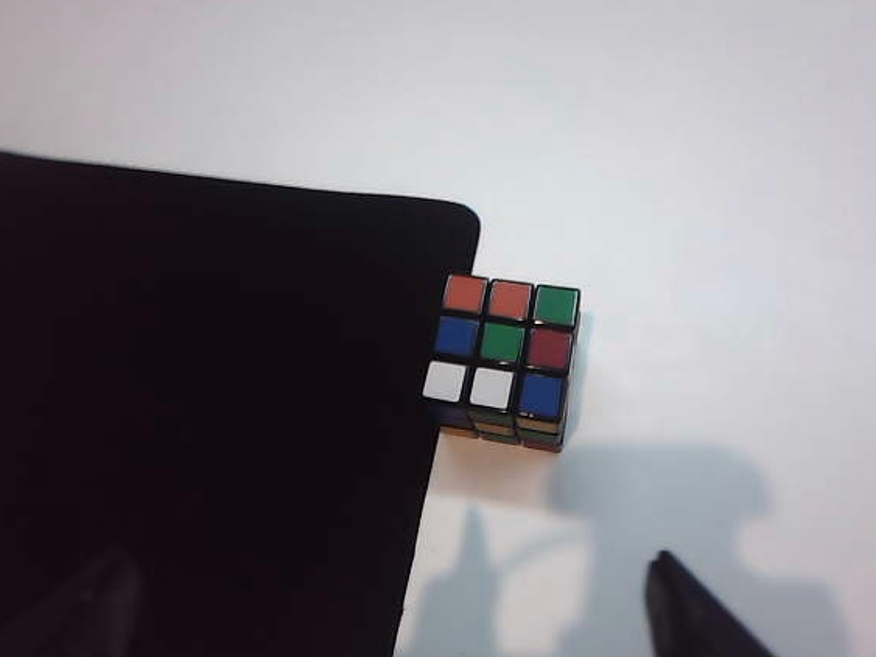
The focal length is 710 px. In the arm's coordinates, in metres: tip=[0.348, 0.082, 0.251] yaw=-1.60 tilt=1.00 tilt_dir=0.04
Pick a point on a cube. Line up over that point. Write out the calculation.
Cube: at (503, 355)
Going straight down, the gripper lands at: (499, 620)
Error right in the picture ≈ 0.006 m
Error up in the picture ≈ 0.095 m
Picture right, in the arm's axes = (cos(yaw), sin(yaw)) = (cos(-1.60), sin(-1.60)) = (-0.029, -1.000)
Picture up, in the arm's axes = (-sin(yaw), cos(yaw)) = (1.000, -0.029)
Move = error right × picture right + error up × picture up = 0.006 × (-0.029, -1.000) + 0.095 × (1.000, -0.029) = (0.095, -0.009) m
New position = tip + move = (0.348, 0.082) + (0.095, -0.009) = (0.443, 0.073) m
Distance to move = √(0.095² + (-0.009)²) = 0.095 m
Already lined up (within 0.02 m)? 0.095 ≥ 0.02, so no
